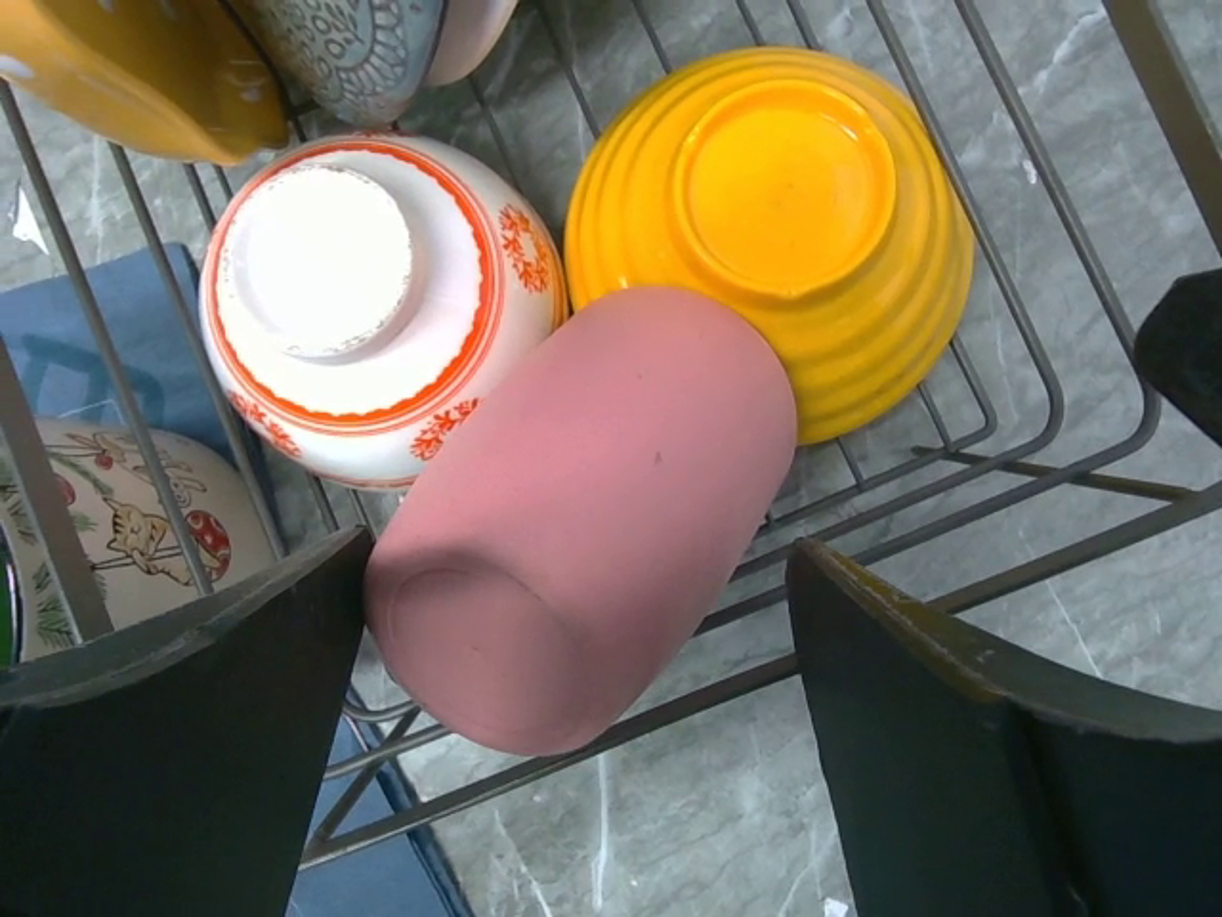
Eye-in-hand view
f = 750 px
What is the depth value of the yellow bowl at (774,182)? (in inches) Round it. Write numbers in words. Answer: eight inches
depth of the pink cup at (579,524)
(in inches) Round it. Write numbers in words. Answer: five inches
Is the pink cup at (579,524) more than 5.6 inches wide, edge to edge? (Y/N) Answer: N
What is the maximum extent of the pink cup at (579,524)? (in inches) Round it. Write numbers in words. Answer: four inches
